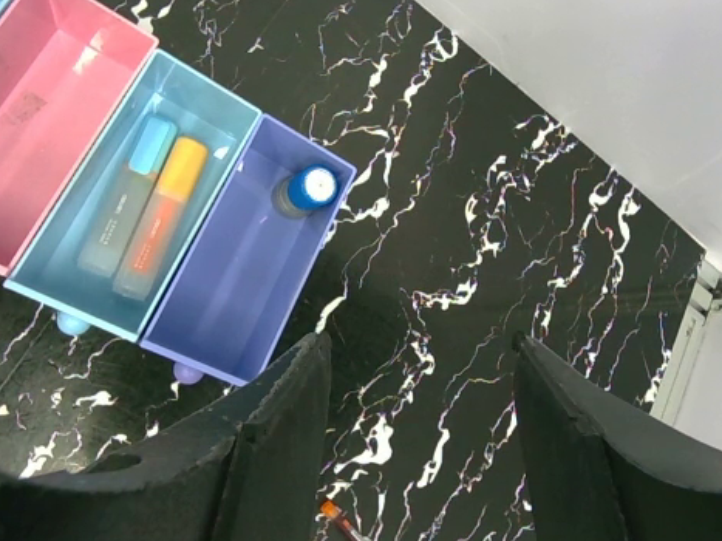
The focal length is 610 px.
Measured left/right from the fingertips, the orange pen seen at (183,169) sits 6.5 in to the left.
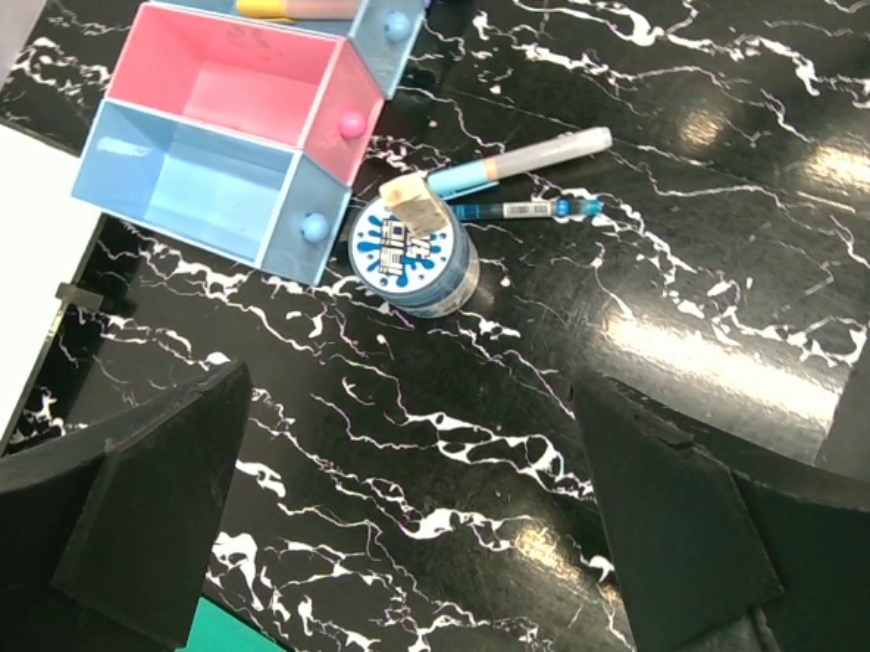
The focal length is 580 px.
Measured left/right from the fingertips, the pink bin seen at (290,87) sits 3.7 in to the left.
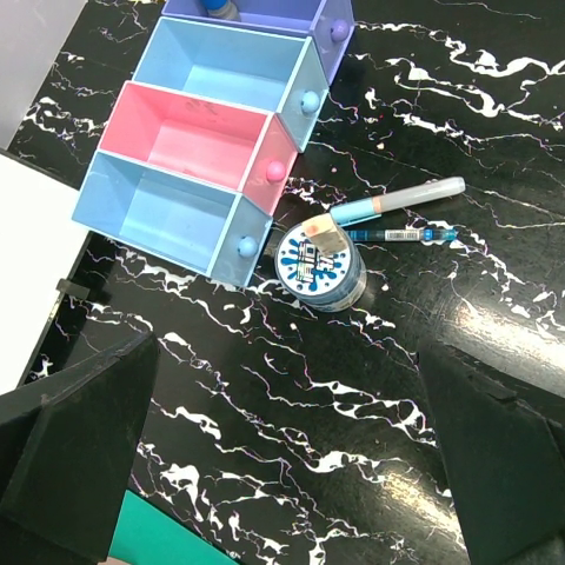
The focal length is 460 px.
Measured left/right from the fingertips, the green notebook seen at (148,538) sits 5.2 in to the left.
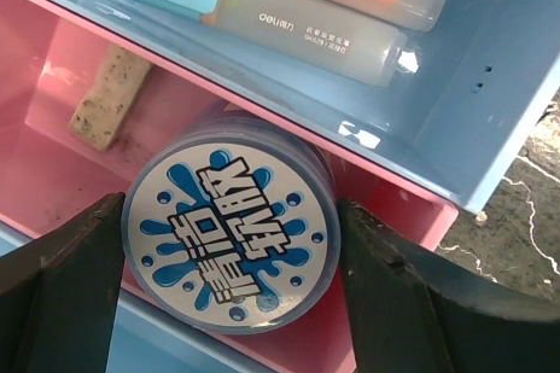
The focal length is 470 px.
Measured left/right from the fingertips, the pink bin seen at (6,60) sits 3.7 in to the left.
